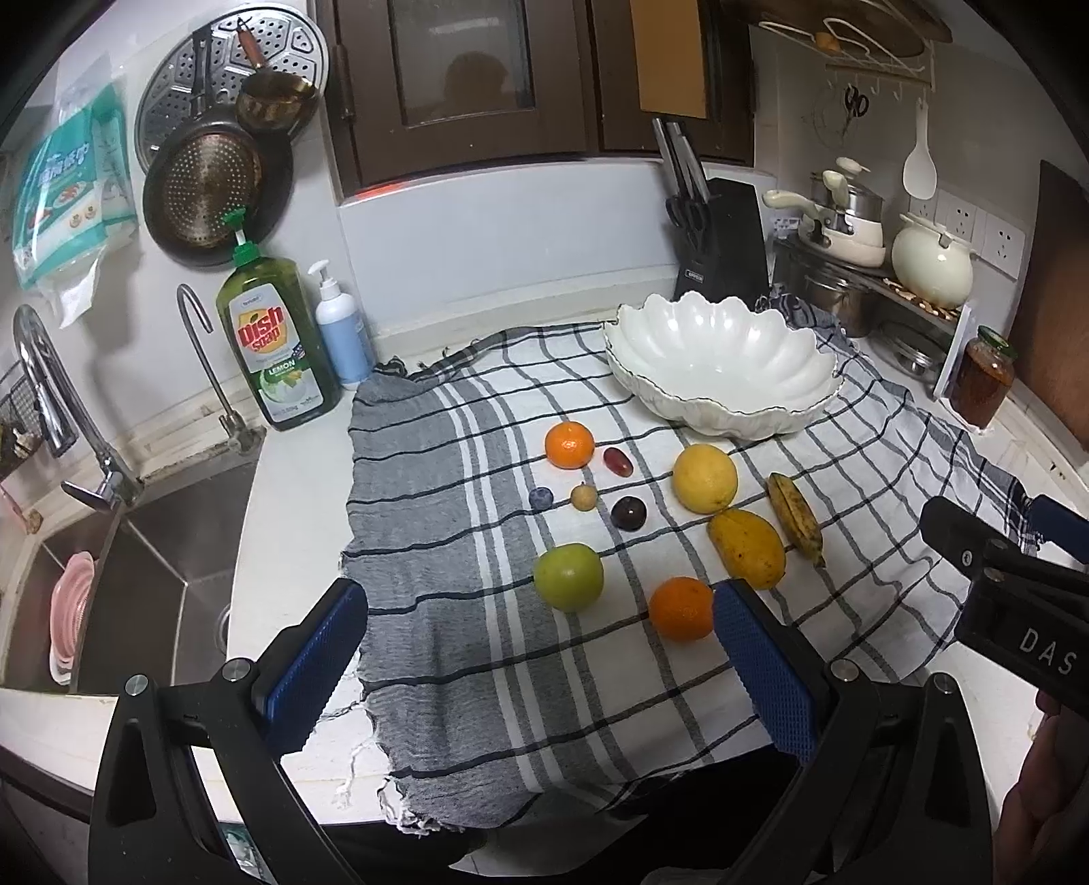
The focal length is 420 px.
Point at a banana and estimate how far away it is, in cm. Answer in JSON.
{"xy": [795, 518], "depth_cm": 29.8}
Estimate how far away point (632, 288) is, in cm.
65.3
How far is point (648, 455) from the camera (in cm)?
40.1
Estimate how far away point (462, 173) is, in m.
0.484
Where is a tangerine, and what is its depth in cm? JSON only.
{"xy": [569, 445], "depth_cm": 37.9}
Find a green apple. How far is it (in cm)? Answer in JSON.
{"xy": [569, 577], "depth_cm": 26.7}
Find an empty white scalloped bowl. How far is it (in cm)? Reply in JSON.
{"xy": [722, 361], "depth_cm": 51.1}
